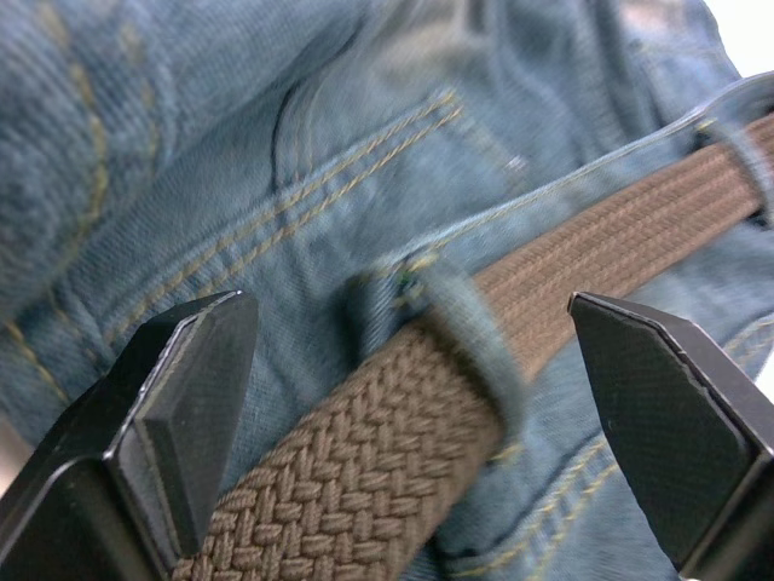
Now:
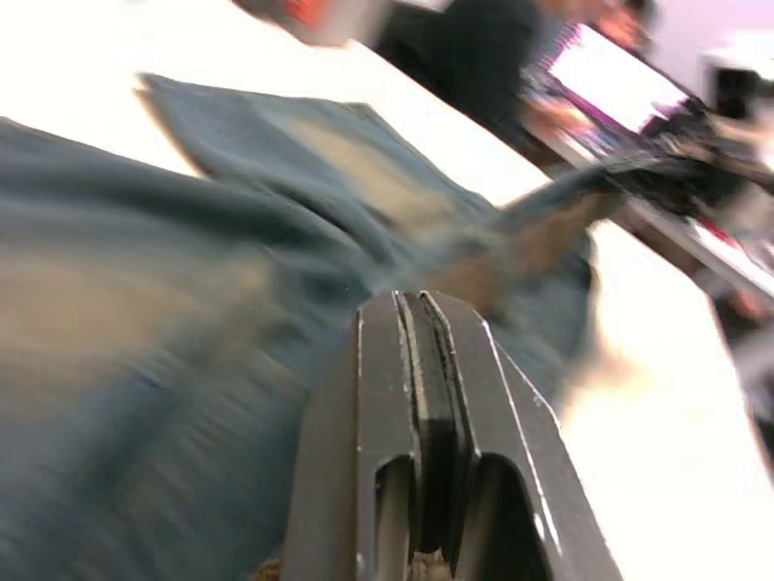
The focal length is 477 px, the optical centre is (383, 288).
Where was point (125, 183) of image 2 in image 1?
out of view
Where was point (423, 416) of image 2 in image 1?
moved
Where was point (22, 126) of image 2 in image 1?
out of view
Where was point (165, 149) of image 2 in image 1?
out of view
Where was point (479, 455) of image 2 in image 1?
on the gripper
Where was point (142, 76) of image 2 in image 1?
out of view
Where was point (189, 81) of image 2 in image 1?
out of view
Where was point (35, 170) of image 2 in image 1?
out of view
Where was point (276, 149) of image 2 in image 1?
out of view
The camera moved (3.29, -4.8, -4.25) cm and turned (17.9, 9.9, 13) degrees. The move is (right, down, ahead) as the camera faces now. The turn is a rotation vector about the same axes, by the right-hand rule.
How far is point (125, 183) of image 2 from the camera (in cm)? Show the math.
Same point in image 1: out of view, so can't triangulate
Estimated depth ~ 22.9 cm
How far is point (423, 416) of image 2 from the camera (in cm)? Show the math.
Same point in image 1: it moved, so can't triangulate
Estimated depth ~ 6.1 cm
